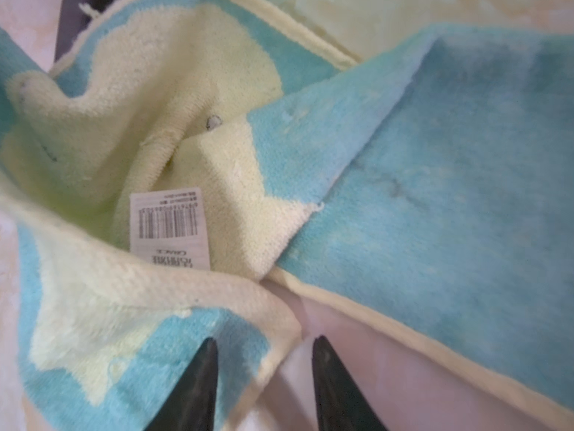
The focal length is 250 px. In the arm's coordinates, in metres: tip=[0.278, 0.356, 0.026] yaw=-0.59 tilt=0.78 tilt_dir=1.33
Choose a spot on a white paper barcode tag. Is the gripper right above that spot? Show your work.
White paper barcode tag: at (169, 232)
Going straight down, the gripper lands at: (260, 350)
Error right in the picture ~ -0.033 m
Error up in the picture ~ 0.042 m
Picture right, in the arm's axes = (cos(yaw), sin(yaw)) = (cos(-0.59), sin(-0.59)) = (0.831, -0.556)
Picture up, in the arm's axes = (-sin(yaw), cos(yaw)) = (0.556, 0.831)
Move = error right * picture right + error up * picture up = -0.033 * (0.831, -0.556) + 0.042 * (0.556, 0.831) = (-0.004, 0.053) m
Target = tip + move = (0.278, 0.356) + (-0.004, 0.053) = (0.274, 0.409) m
Length of the move = sqrt((-0.004)**2 + 0.053**2) = 0.053 m
Lined up (within 0.02 m)? 0.053 >= 0.02, so no
